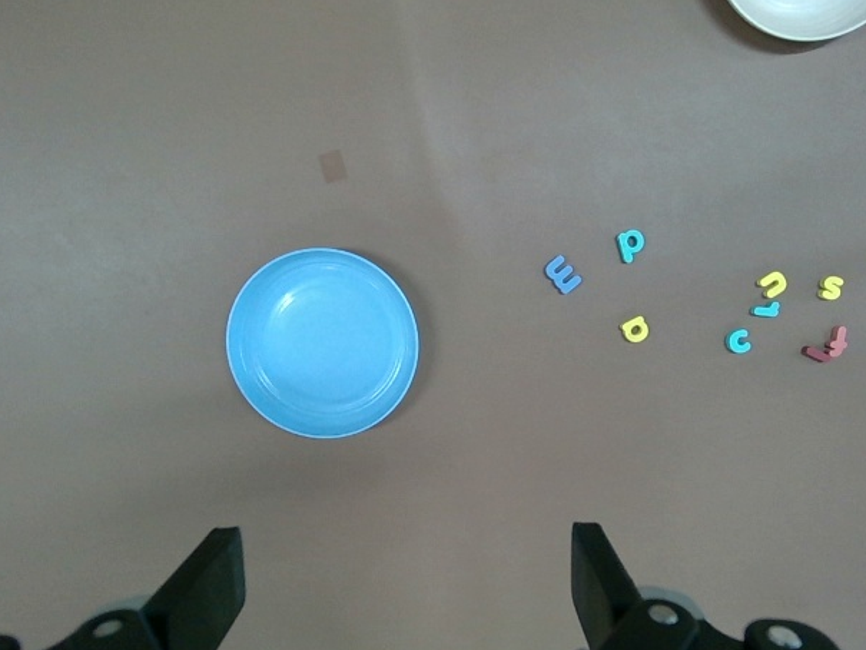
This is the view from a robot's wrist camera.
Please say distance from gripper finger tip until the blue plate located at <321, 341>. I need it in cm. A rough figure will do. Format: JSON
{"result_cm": 44}
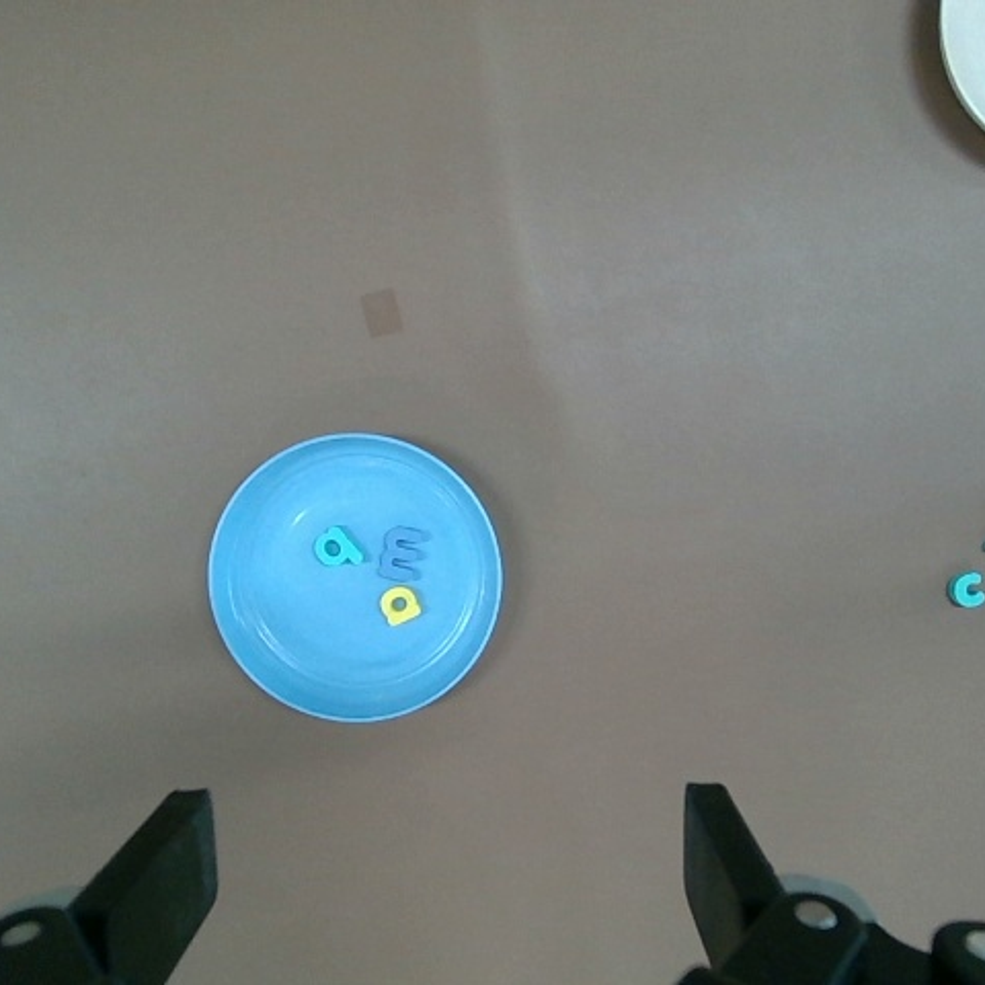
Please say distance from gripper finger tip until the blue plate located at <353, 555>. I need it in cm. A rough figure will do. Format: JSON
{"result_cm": 40}
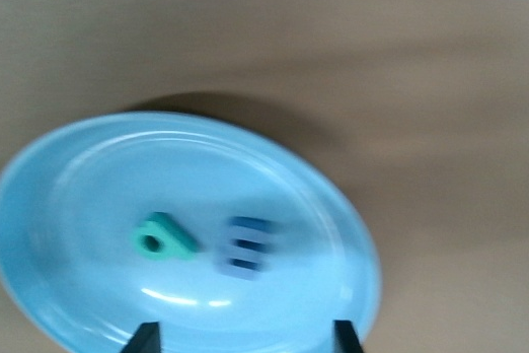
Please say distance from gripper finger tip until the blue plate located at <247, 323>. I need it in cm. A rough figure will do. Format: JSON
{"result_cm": 8}
